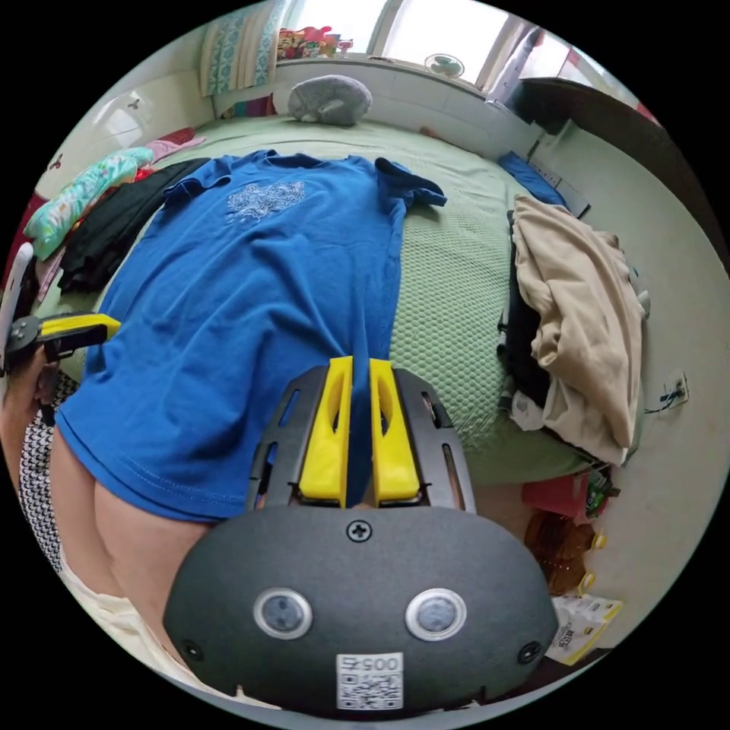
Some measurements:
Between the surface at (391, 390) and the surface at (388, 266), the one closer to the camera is the surface at (391, 390).
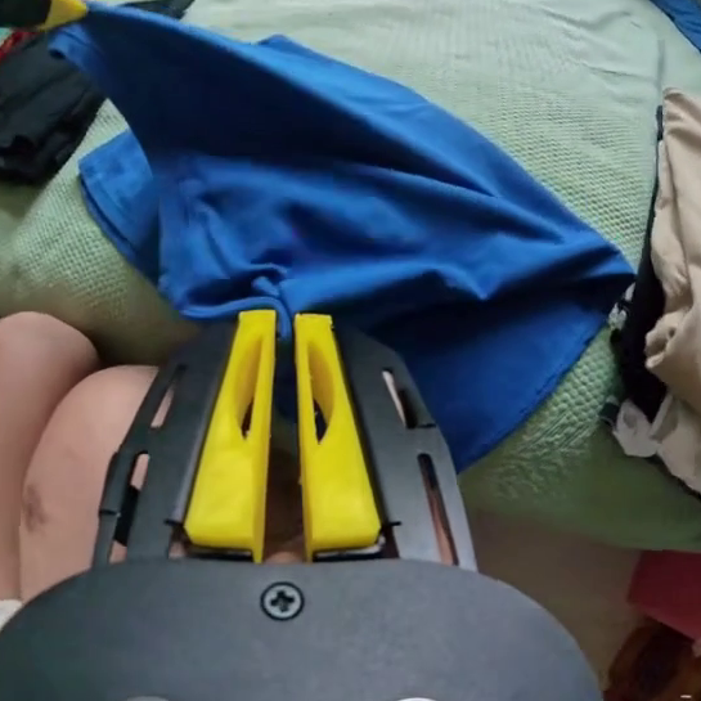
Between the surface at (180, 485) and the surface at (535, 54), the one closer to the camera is the surface at (180, 485).
